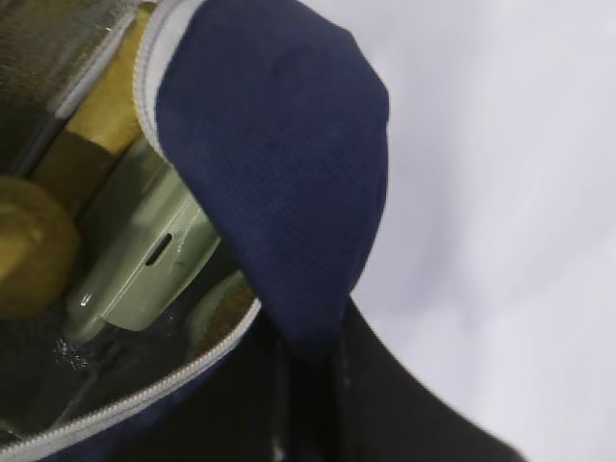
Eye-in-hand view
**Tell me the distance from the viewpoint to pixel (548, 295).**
About 354 millimetres.

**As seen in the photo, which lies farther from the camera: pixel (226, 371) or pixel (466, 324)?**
Pixel (466, 324).

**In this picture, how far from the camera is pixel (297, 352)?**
About 95 millimetres.

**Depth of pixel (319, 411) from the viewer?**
About 94 millimetres.

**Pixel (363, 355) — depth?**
About 83 millimetres.

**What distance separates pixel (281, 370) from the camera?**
About 80 millimetres.

